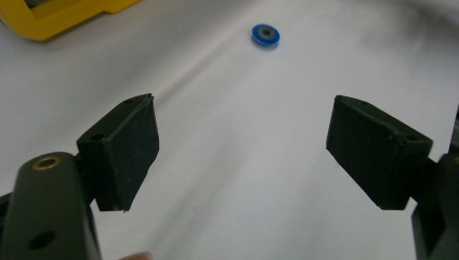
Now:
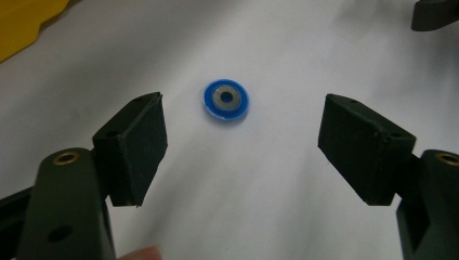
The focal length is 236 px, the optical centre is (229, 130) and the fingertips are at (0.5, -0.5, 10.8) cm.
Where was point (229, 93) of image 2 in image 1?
[268, 31]
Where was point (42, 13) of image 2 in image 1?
out of view
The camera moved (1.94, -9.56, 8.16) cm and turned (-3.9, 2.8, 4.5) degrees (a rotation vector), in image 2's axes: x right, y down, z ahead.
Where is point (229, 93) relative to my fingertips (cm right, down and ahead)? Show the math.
Match in image 1: (268, 31)
Lens distortion: small
With the camera's turn undone = (268, 31) rotated by (3.9, -2.8, -4.5) degrees = (249, 10)
Disparity in y = 10 - 93 = -83 px
Pixels from centre = 10 - 130 = -120 px
Depth = (focal length * move down - pixels from centre * move ahead) / disparity = (236 * (-9.56) - (-120) * 8.16) / (-83) = (-2256.16 - (-979.2)) / (-83) = -1276.96 / (-83) = 15.4 cm
Right of the camera = (x - centre x) * depth / focal length = (229 - 229) * 15.4 / 236 = 0.0 cm
Down from the camera = (y - centre y) * depth / focal length = (93 - 130) * 15.4 / 236 = -2.4 cm
Offset = (right, down, depth) - fingertips = (0.0, -2.4, 15.4) - (0.5, -0.5, 10.8) = (-0.5, -1.9, 4.6) cm
Between the fingers? no
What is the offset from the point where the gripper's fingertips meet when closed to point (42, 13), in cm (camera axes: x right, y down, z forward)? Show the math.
Match in image 1: out of view, so can't triangulate
Depth by eye ~ 14.3 cm
Right of the camera ~ -11.5 cm
Down from the camera ~ -7.2 cm
Offset = (right, down, depth) - fingertips = (-11.5, -7.2, 14.3) - (0.5, -0.5, 10.8) = (-12.0, -6.7, 3.5) cm
Between the fingers? no
